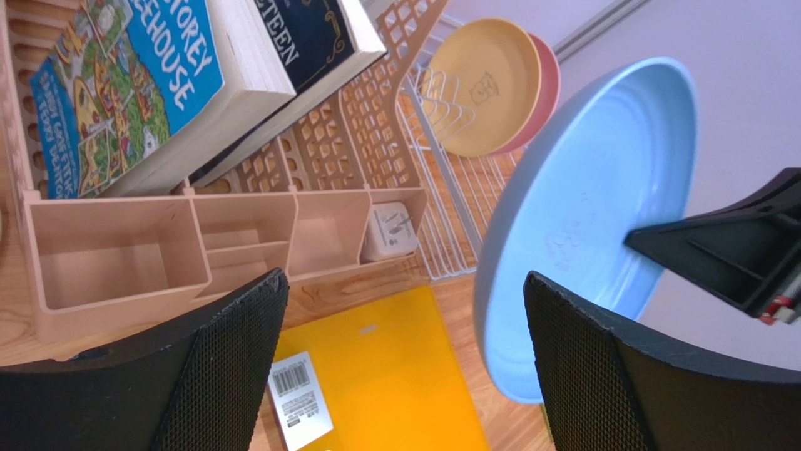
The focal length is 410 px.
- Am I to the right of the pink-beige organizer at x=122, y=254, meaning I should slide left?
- Yes
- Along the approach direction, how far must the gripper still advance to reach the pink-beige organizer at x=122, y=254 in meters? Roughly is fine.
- Approximately 0.10 metres
